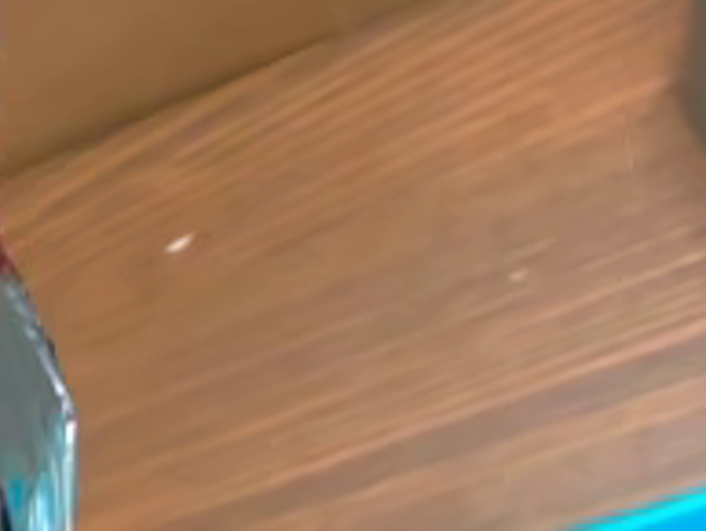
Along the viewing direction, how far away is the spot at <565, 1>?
Roughly 17.4 inches
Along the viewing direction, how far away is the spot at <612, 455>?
Roughly 14.2 inches
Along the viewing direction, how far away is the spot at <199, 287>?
Roughly 16.5 inches
